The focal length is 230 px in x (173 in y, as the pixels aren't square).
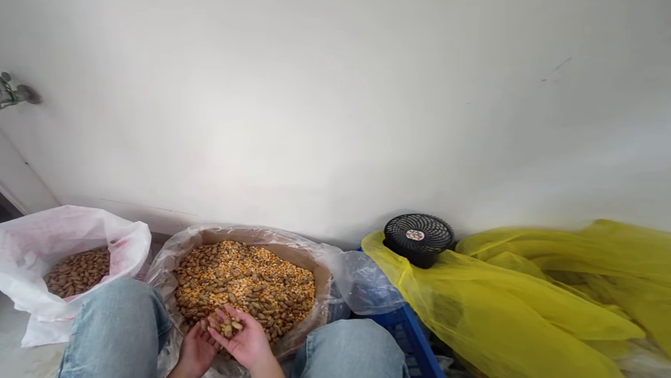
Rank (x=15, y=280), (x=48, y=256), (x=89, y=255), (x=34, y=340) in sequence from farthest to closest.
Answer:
(x=89, y=255), (x=48, y=256), (x=34, y=340), (x=15, y=280)

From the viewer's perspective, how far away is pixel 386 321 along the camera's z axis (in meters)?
0.591

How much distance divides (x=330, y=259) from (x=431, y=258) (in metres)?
0.236

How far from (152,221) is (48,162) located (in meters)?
0.386

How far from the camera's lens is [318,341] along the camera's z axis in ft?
1.296

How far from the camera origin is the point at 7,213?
0.372 metres

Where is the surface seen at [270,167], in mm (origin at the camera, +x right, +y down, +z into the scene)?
(-170, -81, 638)

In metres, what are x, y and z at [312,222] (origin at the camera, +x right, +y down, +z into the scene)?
(-0.069, 0.140, 0.768)

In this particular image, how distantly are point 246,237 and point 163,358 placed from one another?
0.459 metres

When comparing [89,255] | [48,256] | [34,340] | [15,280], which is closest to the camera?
[15,280]

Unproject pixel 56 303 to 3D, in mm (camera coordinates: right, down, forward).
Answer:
(-507, 287, 253)

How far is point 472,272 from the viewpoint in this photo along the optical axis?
68.2cm

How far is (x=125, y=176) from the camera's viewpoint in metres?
0.539

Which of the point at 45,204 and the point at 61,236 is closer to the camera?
the point at 61,236

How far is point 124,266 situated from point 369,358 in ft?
2.028

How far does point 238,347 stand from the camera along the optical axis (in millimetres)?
335

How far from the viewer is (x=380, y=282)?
0.611 meters

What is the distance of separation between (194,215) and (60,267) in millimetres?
526

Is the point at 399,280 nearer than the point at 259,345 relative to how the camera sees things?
No

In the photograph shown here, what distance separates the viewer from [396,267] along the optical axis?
2.014ft

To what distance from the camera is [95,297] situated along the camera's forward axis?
0.228 metres

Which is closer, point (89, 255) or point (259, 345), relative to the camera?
point (259, 345)

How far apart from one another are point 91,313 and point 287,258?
23.86 inches
